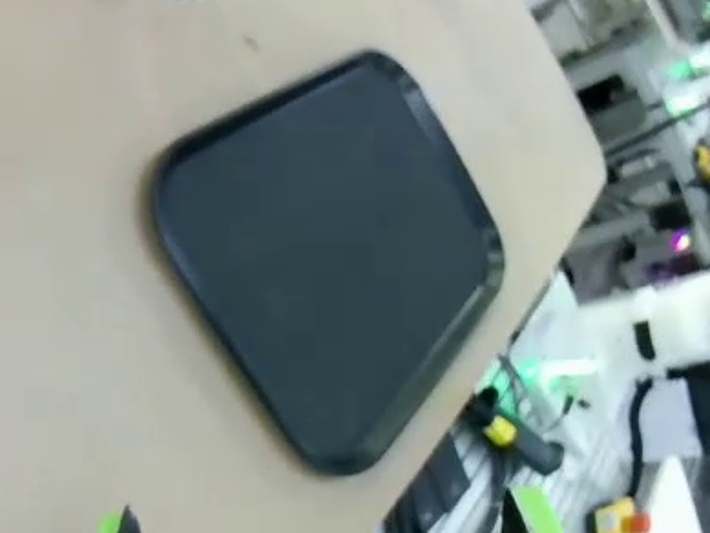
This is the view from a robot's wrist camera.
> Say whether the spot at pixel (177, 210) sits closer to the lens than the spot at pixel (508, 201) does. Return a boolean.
True
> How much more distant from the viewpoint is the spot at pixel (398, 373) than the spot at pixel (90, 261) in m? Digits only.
0.155
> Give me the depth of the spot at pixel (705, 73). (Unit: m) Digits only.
2.115
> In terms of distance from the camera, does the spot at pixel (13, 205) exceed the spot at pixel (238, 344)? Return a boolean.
False
